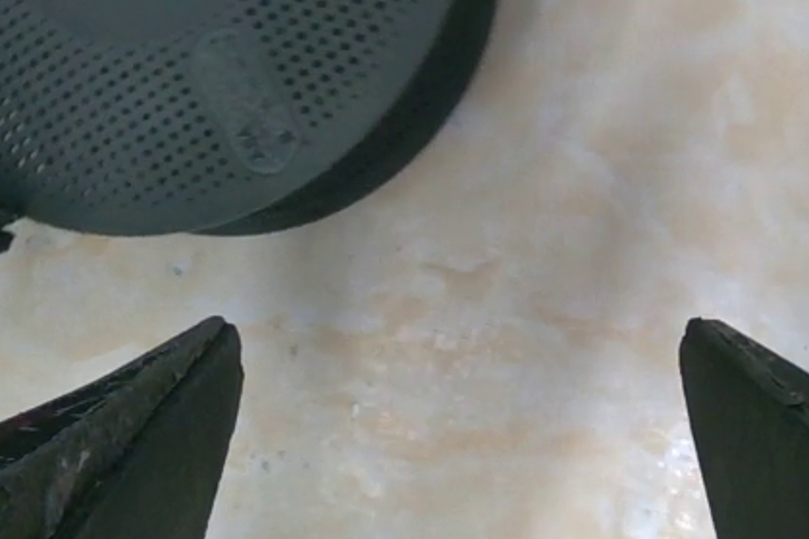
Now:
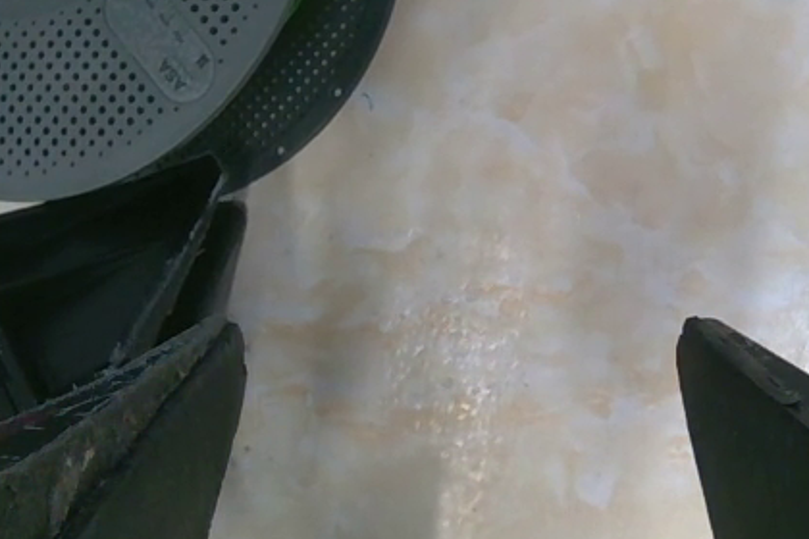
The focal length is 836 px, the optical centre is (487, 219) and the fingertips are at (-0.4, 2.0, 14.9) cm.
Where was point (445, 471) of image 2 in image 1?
[492, 495]
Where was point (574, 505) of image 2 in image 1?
out of view
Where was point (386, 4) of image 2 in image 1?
[484, 28]
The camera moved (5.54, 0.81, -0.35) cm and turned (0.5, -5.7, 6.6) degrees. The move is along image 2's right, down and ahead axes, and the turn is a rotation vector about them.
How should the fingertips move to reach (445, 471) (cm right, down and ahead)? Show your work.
Match in image 1: (492, 495)
Lens distortion: small
With the camera's turn undone = (492, 495) rotated by (-0.5, 5.7, -6.6) degrees = (608, 498)
Disparity in x = 608 − 445 = 163 px
Pixels from centre = 608 − 487 = 121 px
Depth = (focal length × move right − pixels from centre × move ahead) / disparity = (836 × 5.54 − 121 × (-0.35)) / 163 = (4631.44 − (-42.35)) / 163 = 4673.79 / 163 = 28.7 cm
Right of the camera = (x − centre x) × depth / focal length = (445 − 487) × 28.7 / 836 = -1.4 cm
Down from the camera = (y − centre y) × depth / focal length = (471 − 219) × 28.7 / 836 = 8.7 cm
From the fingertips = (right, down, depth) − fingertips = (-1.4, 8.7, 28.7) − (-0.4, 2.0, 14.9) = (-1.0, 6.7, 13.8) cm
Between the fingers? no
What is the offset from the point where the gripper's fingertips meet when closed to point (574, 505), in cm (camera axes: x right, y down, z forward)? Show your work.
Match in image 1: out of view, so can't triangulate
Depth ≈ 27.6 cm
Right of the camera = (x − centre x) × depth / focal length = (574 − 487) × 27.6 / 836 = 2.9 cm
Down from the camera = (y − centre y) × depth / focal length = (505 − 219) × 27.6 / 836 = 9.4 cm
From the fingertips = (right, down, depth) − fingertips = (2.9, 9.4, 27.6) − (-0.4, 2.0, 14.9) = (3.3, 7.4, 12.7) cm
Between the fingers? no
